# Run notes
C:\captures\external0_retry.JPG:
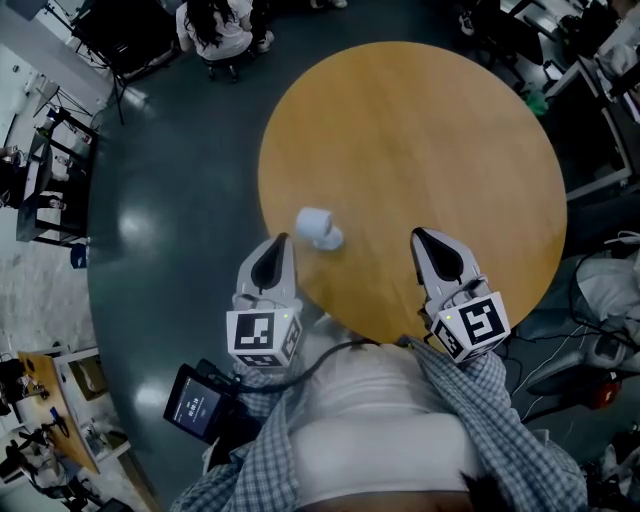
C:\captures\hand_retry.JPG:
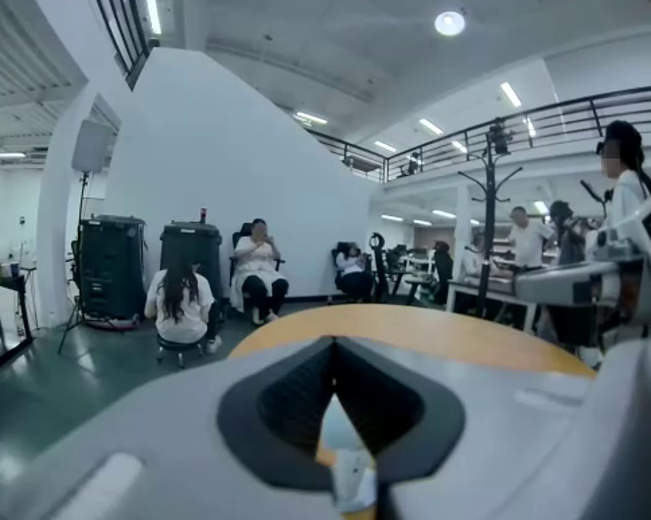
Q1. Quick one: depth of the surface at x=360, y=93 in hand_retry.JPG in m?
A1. roughly 3.96 m

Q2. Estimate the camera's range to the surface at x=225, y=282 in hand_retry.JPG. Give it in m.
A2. roughly 2.14 m

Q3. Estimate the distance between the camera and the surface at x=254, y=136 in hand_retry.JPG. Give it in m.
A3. roughly 2.06 m

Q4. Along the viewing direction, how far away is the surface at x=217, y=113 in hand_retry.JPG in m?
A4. roughly 1.78 m

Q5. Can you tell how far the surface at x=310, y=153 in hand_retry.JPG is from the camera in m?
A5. roughly 2.46 m

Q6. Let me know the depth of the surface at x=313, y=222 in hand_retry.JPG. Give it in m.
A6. roughly 2.63 m

